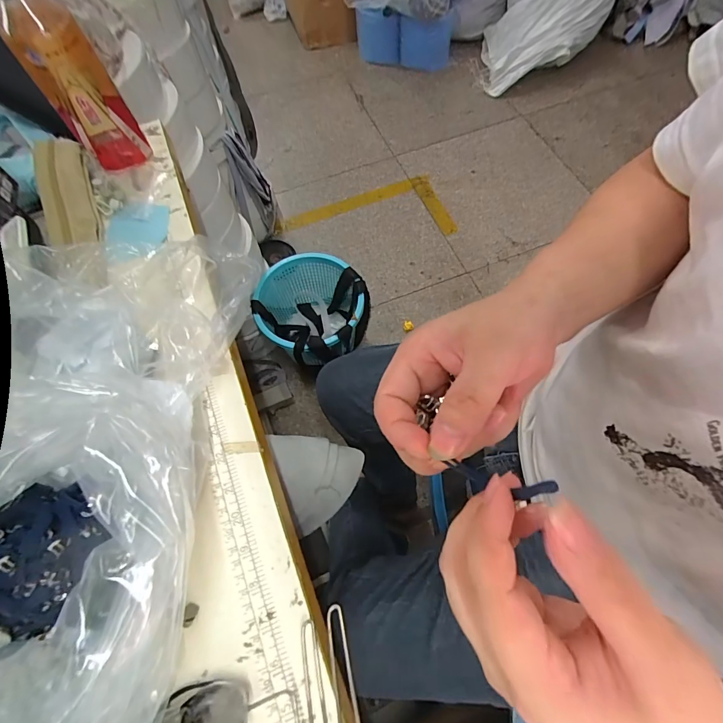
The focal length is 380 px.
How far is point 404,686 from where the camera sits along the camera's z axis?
43.6cm

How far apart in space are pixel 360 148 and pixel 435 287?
62.3cm

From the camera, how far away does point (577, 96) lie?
4.929 ft

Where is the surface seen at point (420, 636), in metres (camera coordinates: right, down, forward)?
(0.067, 0.313, 0.433)

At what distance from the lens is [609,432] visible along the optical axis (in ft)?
0.957

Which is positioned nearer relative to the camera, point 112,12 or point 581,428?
point 581,428

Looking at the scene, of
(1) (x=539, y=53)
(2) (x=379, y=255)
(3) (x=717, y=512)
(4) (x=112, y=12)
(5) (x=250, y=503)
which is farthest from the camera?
(1) (x=539, y=53)

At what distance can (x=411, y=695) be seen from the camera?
1.441ft

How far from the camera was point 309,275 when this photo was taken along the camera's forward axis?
39.17 inches

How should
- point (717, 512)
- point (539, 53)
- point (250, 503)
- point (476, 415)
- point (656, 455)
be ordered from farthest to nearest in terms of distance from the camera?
point (539, 53)
point (250, 503)
point (656, 455)
point (717, 512)
point (476, 415)

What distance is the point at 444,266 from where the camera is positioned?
4.022ft

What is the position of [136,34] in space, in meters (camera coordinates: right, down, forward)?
(-0.330, -0.482, 0.560)

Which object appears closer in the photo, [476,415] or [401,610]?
[476,415]

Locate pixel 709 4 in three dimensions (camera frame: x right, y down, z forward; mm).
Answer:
(1417, -1456, 1552)

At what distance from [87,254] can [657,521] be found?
1.539 ft

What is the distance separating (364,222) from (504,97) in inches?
32.97

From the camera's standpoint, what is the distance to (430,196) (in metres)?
1.333

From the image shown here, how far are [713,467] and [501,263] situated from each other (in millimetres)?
1092

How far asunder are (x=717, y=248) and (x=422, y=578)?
444 millimetres

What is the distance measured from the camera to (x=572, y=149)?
1.401 metres

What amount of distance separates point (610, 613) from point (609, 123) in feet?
5.958

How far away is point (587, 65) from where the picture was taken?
1.571m

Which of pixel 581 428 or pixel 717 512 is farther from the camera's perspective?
pixel 581 428
